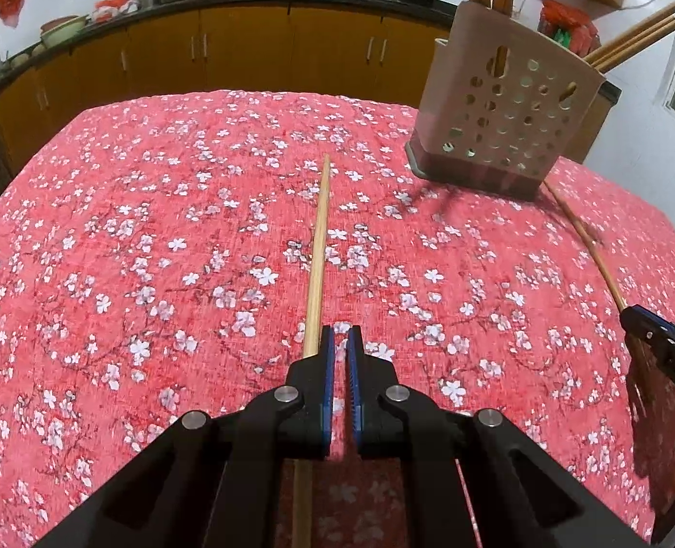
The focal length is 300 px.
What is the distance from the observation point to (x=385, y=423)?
0.073 meters

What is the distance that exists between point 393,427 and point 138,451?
104 millimetres

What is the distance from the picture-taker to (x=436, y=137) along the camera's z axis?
19.6 centimetres

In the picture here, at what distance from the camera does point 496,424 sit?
0.065 metres

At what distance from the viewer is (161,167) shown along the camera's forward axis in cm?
19.4

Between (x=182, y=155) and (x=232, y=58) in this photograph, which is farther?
(x=232, y=58)

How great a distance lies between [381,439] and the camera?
6.8 cm

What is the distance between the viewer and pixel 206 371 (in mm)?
116

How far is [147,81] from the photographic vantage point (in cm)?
96.4

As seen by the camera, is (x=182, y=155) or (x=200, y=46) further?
(x=200, y=46)

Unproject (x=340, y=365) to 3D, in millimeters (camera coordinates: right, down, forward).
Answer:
(1, 41, 128)

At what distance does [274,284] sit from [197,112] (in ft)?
0.766

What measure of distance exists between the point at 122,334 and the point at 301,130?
0.715 ft

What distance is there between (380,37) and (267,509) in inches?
54.42

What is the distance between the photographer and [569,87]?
13.7 cm

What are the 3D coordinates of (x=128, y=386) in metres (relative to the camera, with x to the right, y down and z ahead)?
(-0.094, 0.052, 0.103)

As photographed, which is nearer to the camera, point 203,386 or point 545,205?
point 203,386

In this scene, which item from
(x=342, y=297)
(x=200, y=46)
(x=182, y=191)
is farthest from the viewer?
(x=200, y=46)

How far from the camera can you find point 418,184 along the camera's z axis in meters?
0.217

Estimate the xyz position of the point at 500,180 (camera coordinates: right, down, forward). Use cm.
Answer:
(14.0, -7.9, 22.1)

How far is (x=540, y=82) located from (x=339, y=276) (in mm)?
198

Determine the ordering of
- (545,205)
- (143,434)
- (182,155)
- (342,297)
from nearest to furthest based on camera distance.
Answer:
(143,434), (342,297), (182,155), (545,205)

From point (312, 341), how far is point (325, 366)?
3.4 cm
